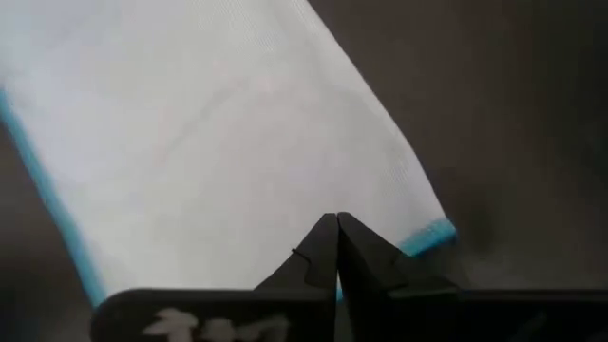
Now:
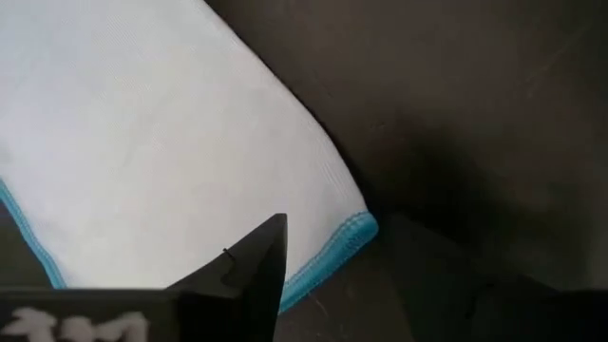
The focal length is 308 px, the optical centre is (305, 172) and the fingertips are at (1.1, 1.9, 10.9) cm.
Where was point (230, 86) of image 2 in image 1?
[317, 85]
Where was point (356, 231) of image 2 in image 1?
[437, 236]
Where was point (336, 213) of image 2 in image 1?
[411, 219]
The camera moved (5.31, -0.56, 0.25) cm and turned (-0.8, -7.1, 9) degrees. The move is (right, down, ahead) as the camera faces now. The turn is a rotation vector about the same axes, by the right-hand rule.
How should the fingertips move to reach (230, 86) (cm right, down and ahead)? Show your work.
In image 1: (317, 85)
Lens distortion: small
With the camera's turn undone = (317, 85) rotated by (0.8, 7.1, -9) degrees = (341, 76)
Shift in x = 341 - 230 = 111 px
Pixels from centre = 341 - 305 = 36 px
Depth = (focal length · move right - pixels from centre · move ahead) / shift = (308 · 5.31 - 36 · 0.25) / 111 = (1635.48 - 9) / 111 = 1626.48 / 111 = 14.7 cm
Right of the camera = (x - centre x) · depth / focal length = (230 - 305) · 14.7 / 308 = -3.6 cm
Down from the camera = (y - centre y) · depth / focal length = (86 - 172) · 14.7 / 308 = -4.1 cm
From the fingertips = (right, down, depth) - fingertips = (-3.6, -4.1, 14.7) - (1.1, 1.9, 10.9) = (-4.7, -6.0, 3.8) cm
Between the fingers? no
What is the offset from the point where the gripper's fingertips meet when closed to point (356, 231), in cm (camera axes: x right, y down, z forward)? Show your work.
In image 1: (437, 236)
Lens distortion: small
With the camera's turn undone = (437, 236) rotated by (0.8, 7.1, -9) degrees = (493, 210)
Shift in x = 493 - 356 = 137 px
Pixels from centre = 493 - 305 = 188 px
Depth = (focal length · move right - pixels from centre · move ahead) / shift = (308 · 5.31 - 188 · 0.25) / 137 = (1635.48 - 47) / 137 = 1588.48 / 137 = 11.6 cm
Right of the camera = (x - centre x) · depth / focal length = (356 - 305) · 11.6 / 308 = 1.9 cm
Down from the camera = (y - centre y) · depth / focal length = (231 - 172) · 11.6 / 308 = 2.2 cm
From the fingertips = (right, down, depth) - fingertips = (1.9, 2.2, 11.6) - (1.1, 1.9, 10.9) = (0.8, 0.3, 0.7) cm
Between the fingers? maybe
